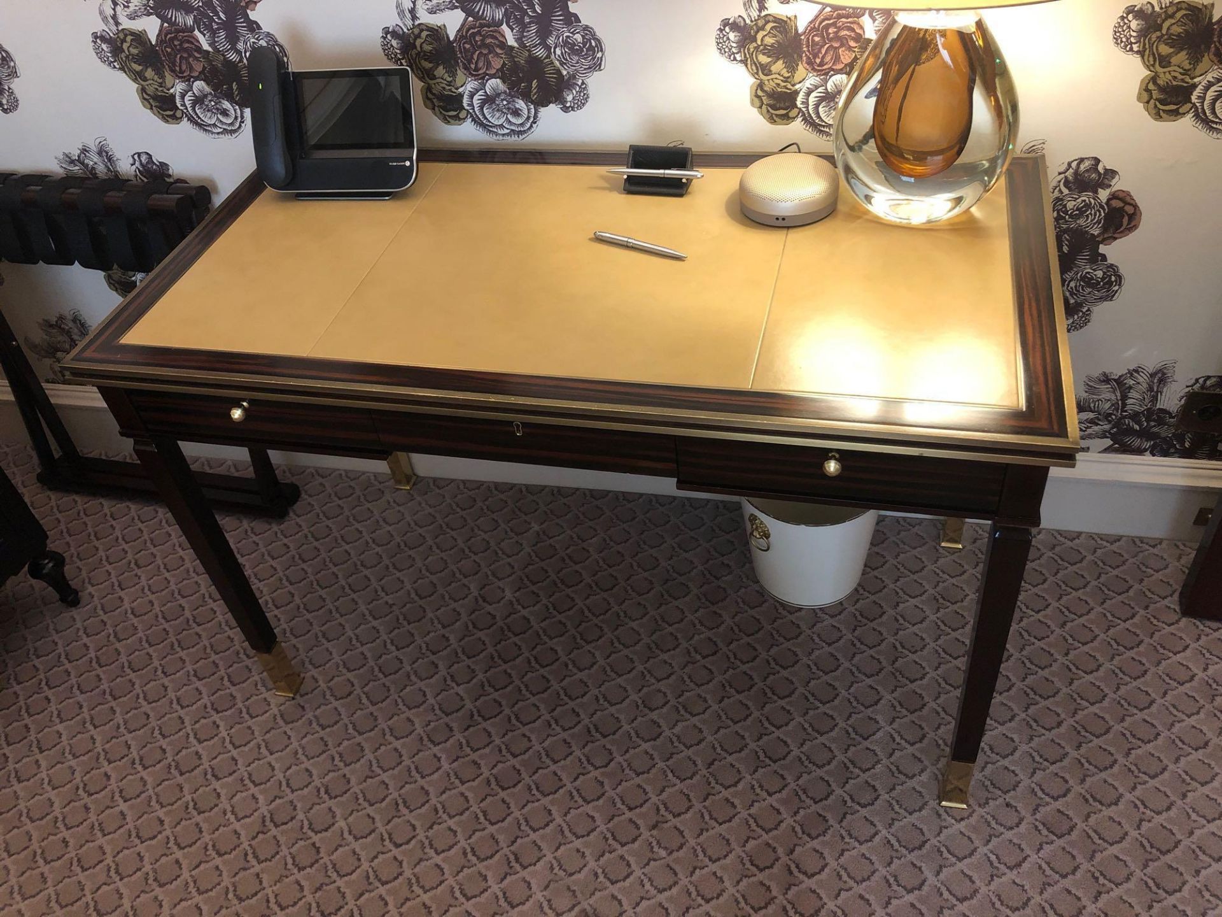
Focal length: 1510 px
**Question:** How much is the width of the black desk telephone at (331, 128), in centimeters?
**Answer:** 25.9 centimeters.

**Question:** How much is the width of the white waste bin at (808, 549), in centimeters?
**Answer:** 20.1 centimeters.

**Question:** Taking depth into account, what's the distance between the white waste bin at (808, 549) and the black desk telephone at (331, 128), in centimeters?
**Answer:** 102.2 centimeters.

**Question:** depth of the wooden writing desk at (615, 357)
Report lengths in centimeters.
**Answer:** 194.6 centimeters.

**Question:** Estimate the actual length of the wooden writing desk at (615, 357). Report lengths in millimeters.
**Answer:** 1288 millimeters.

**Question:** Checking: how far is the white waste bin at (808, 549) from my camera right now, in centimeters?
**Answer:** 251.7 centimeters.

